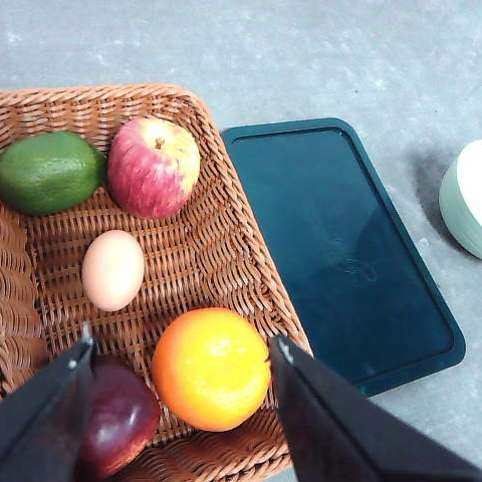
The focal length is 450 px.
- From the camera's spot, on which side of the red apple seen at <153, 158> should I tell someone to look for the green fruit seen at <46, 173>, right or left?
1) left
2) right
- 1) left
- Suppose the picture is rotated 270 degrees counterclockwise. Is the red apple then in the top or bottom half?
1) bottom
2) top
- 2) top
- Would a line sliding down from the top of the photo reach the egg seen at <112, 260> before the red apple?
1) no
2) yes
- 1) no
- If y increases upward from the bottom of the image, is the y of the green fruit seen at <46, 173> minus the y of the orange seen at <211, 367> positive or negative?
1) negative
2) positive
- 2) positive
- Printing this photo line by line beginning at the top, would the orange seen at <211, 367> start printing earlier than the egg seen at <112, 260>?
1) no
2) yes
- 1) no
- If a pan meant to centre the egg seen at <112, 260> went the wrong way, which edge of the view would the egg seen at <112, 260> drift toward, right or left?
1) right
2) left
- 2) left
